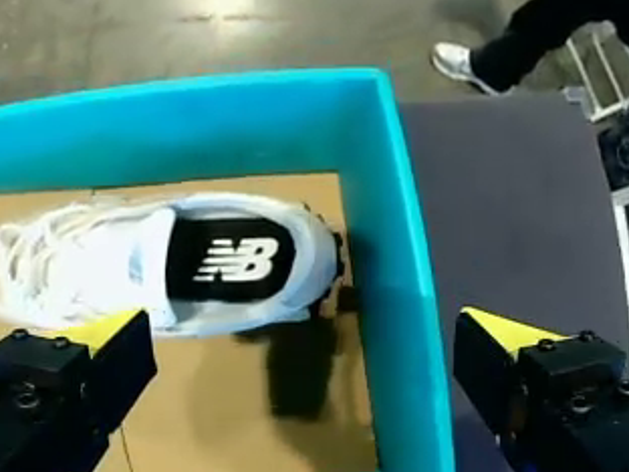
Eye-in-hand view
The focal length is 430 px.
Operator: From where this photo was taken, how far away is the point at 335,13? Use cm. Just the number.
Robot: 126.7
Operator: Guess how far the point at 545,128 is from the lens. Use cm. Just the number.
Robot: 40.5
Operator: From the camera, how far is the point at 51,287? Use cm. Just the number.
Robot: 22.0
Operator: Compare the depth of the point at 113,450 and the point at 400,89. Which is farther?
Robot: point at 400,89
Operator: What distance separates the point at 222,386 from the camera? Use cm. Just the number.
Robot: 32.2
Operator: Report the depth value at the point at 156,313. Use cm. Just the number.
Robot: 20.8
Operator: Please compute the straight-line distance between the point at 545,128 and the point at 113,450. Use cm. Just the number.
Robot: 52.6
